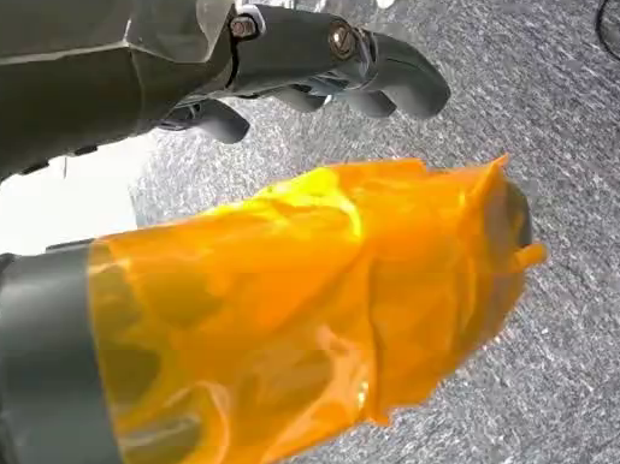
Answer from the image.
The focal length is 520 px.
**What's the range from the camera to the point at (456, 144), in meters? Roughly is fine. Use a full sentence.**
The estimated depth of the point at (456, 144) from the camera is 0.71 m.

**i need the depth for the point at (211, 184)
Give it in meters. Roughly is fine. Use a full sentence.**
The range from the camera to the point at (211, 184) is 1.31 m.

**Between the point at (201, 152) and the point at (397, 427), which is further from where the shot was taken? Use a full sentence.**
Of the pair the point at (397, 427) and the point at (201, 152), the one farther out is the point at (201, 152).

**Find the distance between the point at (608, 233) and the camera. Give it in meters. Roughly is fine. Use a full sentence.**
The z-distance from the camera to the point at (608, 233) is 0.55 m.

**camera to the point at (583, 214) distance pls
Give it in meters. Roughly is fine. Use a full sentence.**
The estimated depth of the point at (583, 214) from the camera is 0.57 m.

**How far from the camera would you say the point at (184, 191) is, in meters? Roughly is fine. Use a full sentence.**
The distance between the lens and the point at (184, 191) is 1.44 m.

